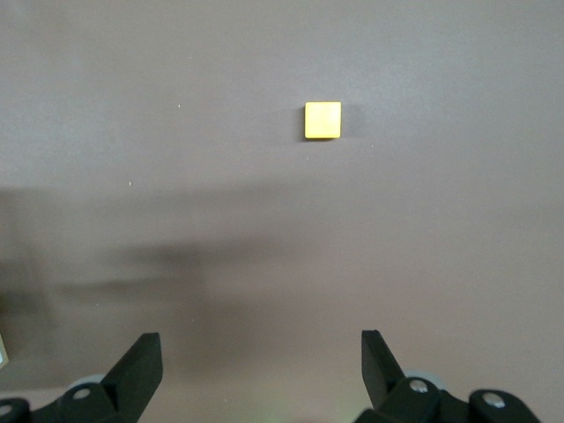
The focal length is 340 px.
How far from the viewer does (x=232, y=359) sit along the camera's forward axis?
0.64m

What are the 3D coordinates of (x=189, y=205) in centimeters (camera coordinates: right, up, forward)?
(-16.1, 1.2, 57.6)

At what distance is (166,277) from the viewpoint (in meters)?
0.61

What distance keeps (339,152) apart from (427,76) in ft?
0.57

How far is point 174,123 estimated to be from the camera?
547mm

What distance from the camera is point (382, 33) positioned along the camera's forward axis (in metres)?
0.50

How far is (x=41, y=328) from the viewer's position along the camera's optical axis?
2.111ft

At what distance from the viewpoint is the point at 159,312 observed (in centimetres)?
62.2

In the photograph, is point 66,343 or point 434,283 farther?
point 66,343

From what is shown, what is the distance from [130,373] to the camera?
0.12 m

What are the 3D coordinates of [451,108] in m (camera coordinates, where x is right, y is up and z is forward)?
(0.258, 0.160, 0.521)

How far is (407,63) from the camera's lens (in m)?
0.51

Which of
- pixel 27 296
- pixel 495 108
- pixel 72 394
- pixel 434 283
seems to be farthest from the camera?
pixel 27 296

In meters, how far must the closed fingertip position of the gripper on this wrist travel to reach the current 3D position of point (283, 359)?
0.51

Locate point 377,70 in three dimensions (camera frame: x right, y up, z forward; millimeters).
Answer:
(142, 216, 515)

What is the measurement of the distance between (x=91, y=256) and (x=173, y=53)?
0.38 metres

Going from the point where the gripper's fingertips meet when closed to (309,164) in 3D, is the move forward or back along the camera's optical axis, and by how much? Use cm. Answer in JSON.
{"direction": "forward", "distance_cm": 38.7}

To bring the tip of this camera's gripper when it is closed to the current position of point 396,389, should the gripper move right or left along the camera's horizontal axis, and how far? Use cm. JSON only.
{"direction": "right", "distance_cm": 4.7}

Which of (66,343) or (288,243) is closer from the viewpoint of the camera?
(288,243)

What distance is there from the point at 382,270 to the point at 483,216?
186 millimetres

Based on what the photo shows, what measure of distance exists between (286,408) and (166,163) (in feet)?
1.67

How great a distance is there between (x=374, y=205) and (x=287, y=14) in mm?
323

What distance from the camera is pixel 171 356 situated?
25.26 inches

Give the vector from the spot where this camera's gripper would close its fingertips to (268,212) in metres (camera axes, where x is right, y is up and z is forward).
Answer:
(-0.016, 0.060, 0.407)

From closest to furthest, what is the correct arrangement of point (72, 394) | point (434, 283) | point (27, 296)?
1. point (72, 394)
2. point (434, 283)
3. point (27, 296)

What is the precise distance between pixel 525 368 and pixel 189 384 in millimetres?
622

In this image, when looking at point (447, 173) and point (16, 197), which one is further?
point (16, 197)
